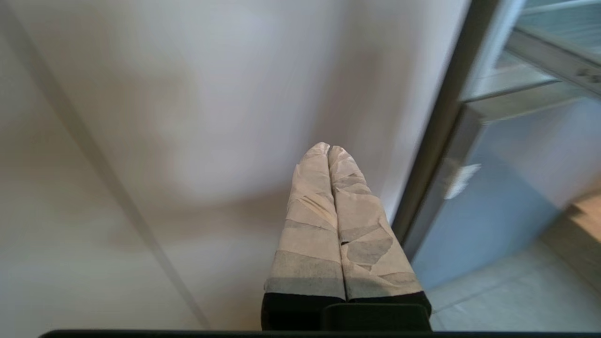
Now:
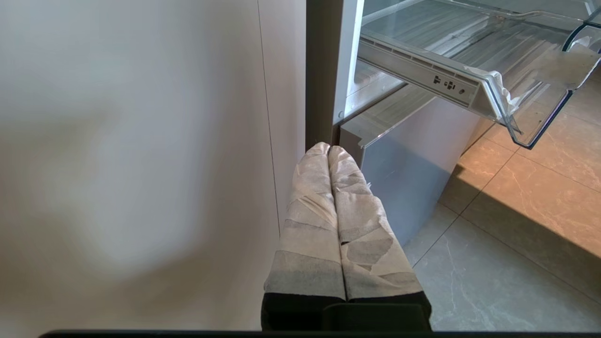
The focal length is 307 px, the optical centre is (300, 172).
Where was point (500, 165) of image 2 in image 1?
hidden
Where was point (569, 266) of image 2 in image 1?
out of view
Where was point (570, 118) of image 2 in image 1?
out of view
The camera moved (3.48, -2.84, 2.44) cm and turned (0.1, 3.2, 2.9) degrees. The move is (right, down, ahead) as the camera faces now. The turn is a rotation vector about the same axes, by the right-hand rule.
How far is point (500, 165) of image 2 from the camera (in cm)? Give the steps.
Same point in image 1: hidden, so can't triangulate
Estimated depth ≈ 147.3 cm
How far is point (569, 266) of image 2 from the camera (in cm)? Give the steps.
Same point in image 1: out of view, so can't triangulate
Estimated depth ≈ 112.7 cm
